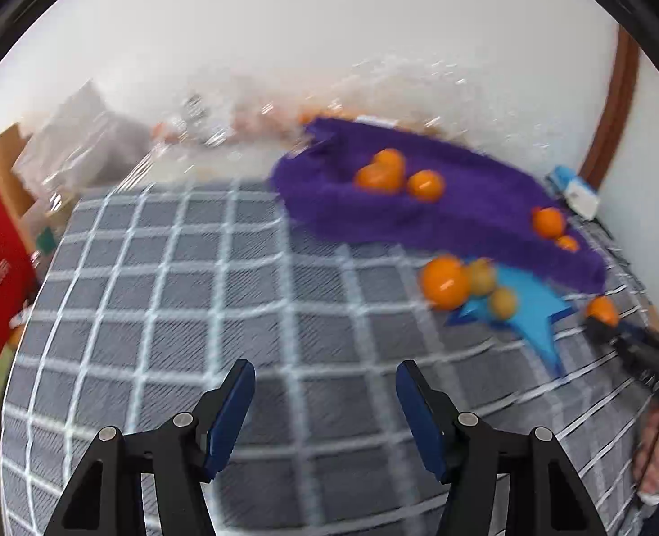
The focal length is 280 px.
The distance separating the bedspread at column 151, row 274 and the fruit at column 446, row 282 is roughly 19 centimetres.
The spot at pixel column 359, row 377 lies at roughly 13 centimetres from the camera.
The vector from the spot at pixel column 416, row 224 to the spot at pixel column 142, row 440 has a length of 20 centimetres.
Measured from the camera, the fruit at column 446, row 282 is 16 centimetres away.
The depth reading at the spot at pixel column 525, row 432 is 11 centimetres.
